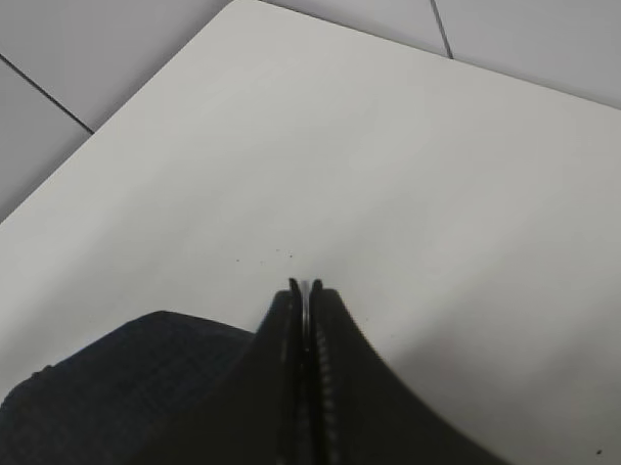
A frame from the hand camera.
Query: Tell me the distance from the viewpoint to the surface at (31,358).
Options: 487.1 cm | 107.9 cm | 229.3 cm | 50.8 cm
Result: 50.8 cm
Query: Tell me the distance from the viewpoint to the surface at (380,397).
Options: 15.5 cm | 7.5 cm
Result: 7.5 cm
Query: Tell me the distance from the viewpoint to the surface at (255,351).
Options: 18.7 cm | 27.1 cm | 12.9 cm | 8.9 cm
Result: 8.9 cm
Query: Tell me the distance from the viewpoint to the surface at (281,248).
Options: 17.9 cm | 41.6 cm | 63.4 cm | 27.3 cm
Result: 41.6 cm
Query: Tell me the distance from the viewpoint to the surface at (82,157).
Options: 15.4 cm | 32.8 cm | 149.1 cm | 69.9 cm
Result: 69.9 cm
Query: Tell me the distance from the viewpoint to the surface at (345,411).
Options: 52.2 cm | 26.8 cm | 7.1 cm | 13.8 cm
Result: 7.1 cm
